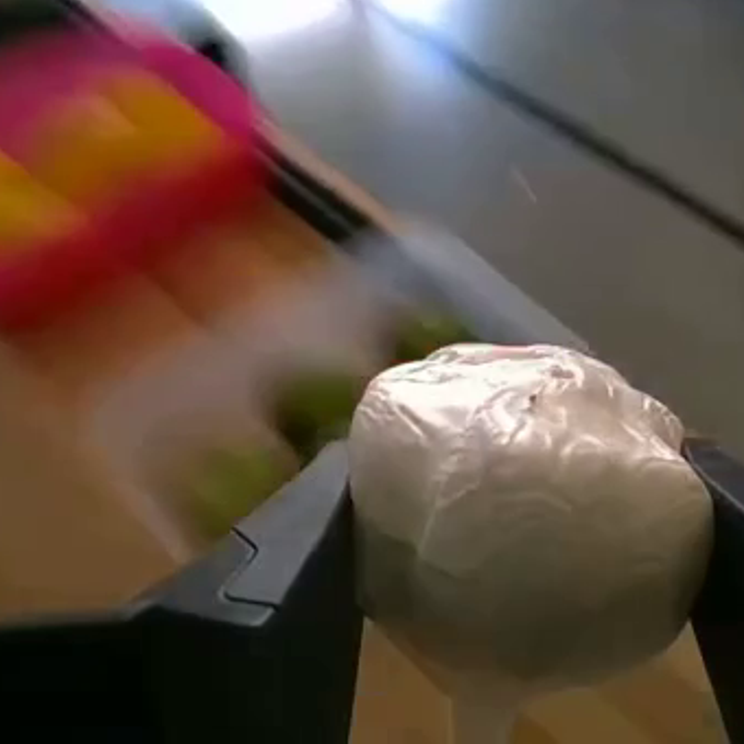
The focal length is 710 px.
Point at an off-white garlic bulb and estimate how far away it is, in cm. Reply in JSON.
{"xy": [532, 502], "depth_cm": 8.0}
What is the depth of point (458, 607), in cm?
8.0
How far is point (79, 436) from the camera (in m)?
0.348
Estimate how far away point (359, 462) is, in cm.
9.2
